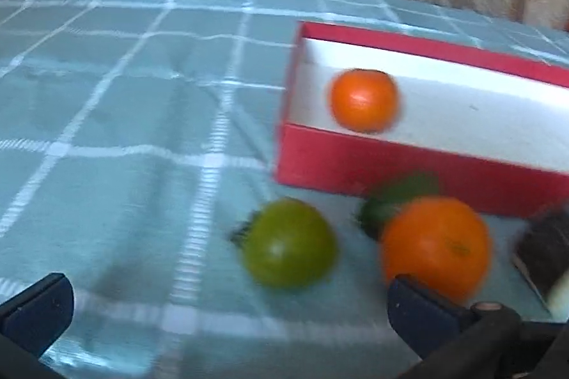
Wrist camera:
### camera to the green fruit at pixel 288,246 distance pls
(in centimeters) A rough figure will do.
It's about 16cm away.

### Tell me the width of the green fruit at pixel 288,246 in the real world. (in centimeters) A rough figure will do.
Probably around 3cm.

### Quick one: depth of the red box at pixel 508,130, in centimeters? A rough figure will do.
It's 30cm away.

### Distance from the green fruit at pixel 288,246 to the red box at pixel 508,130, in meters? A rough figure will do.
Around 0.23m, point to point.

